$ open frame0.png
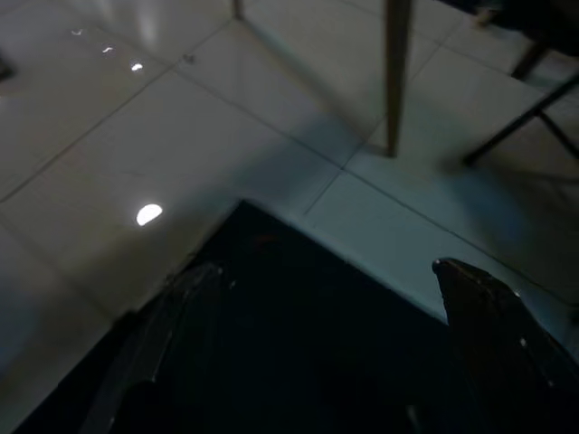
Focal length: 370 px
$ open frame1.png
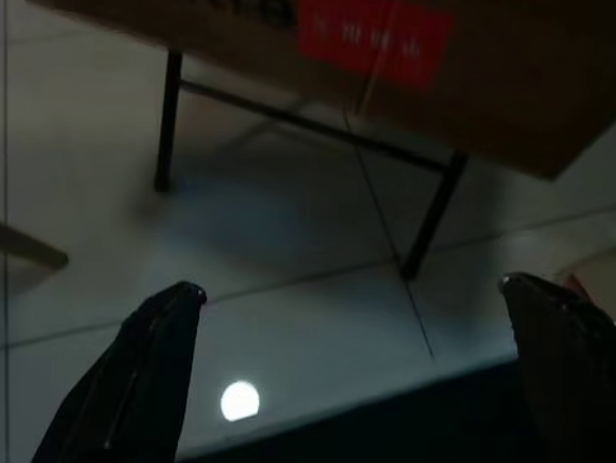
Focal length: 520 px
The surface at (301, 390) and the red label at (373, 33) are 518 mm apart.
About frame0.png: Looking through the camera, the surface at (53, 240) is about 830 mm away.
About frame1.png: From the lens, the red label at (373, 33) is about 346 mm away.
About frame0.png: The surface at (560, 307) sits 791 mm from the camera.
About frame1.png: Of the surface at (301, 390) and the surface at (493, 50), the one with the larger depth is the surface at (301, 390).
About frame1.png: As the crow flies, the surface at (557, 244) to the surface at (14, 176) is 891 mm.
